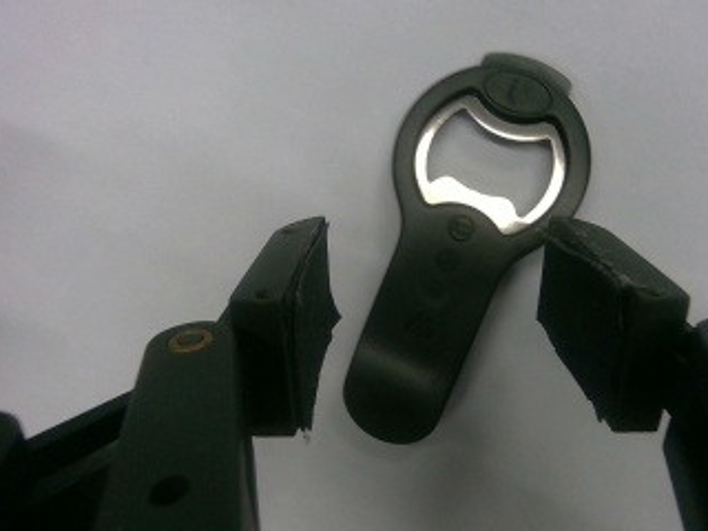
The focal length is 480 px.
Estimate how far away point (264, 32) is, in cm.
12.9
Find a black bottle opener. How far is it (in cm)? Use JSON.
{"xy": [465, 237], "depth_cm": 11.6}
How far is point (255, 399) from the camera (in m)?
0.077
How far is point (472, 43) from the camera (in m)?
0.119
